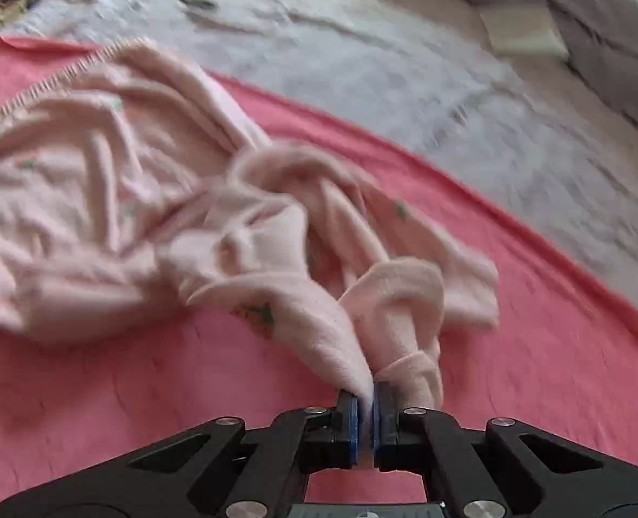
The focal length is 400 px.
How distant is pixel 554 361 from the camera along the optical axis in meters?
0.322

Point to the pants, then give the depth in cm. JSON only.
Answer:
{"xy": [105, 206], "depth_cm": 24.4}

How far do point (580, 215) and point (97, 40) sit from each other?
2.165ft

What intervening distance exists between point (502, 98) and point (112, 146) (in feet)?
1.584

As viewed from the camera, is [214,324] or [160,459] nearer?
[160,459]

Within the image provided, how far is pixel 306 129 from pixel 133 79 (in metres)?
0.174

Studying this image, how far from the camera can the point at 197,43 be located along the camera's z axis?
1.418 ft

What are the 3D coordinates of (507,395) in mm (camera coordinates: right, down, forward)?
(156, 113, 298)

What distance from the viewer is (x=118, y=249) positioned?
0.235 metres

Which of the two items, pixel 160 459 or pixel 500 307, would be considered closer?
pixel 160 459

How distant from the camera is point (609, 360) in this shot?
33.5 centimetres

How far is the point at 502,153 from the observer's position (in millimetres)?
440

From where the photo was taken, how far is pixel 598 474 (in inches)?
2.03

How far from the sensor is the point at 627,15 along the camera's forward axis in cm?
50.0

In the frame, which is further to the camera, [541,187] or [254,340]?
[541,187]

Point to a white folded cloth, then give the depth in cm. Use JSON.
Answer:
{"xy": [521, 31], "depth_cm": 55.0}

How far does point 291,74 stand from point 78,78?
0.236 meters

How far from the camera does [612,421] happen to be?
302 millimetres

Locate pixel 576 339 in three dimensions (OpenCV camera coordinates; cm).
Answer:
(25.6, 7.7, 34.0)

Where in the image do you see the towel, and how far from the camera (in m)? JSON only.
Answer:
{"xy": [547, 357], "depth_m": 0.323}
